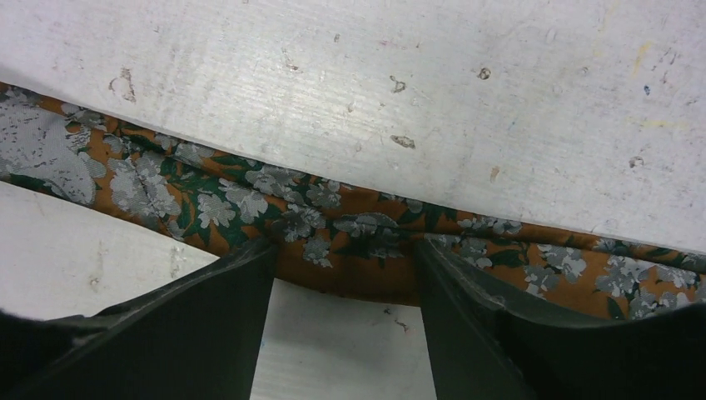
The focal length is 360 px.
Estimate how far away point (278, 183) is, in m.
0.15
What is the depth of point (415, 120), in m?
0.15
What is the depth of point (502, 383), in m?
0.07
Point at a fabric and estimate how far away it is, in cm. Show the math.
Location: (204, 195)
Edge pixels: (328, 292), (354, 186)
Size in the image = sqrt((354 - 328)**2 + (292 - 186)**2) = 109 px
Real size ~ 4.8 cm
Distance from the camera = focal length * real size / size in the image = 360 * 4.8 / 109 = 15.9 cm
